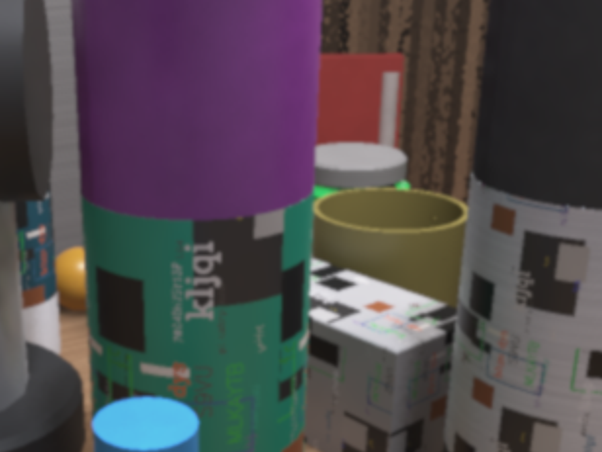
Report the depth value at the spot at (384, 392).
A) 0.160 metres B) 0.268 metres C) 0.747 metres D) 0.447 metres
D)
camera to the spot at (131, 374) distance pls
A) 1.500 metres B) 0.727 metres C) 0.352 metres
C)
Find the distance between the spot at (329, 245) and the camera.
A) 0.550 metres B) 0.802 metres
A)
